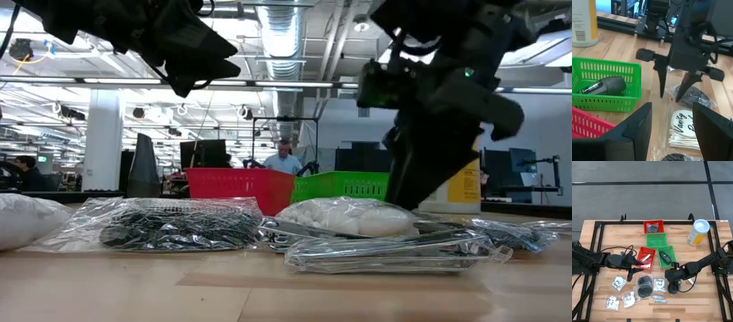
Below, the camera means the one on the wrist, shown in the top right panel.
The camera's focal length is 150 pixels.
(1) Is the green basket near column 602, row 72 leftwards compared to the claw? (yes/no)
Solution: Yes
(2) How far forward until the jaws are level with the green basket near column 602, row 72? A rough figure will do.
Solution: Roughly 23cm ahead of the tips.
